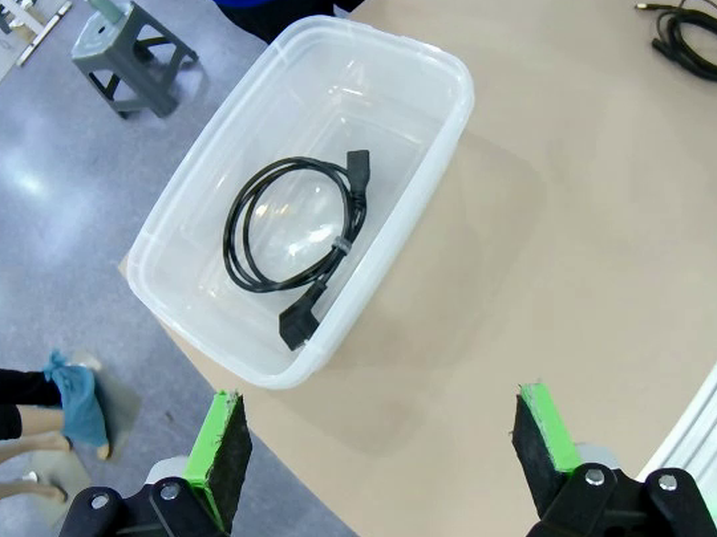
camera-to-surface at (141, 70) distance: 158 cm.
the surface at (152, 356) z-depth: 156 cm.
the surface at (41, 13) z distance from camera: 243 cm.
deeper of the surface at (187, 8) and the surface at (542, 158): The surface at (187, 8).
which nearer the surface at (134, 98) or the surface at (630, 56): The surface at (630, 56).
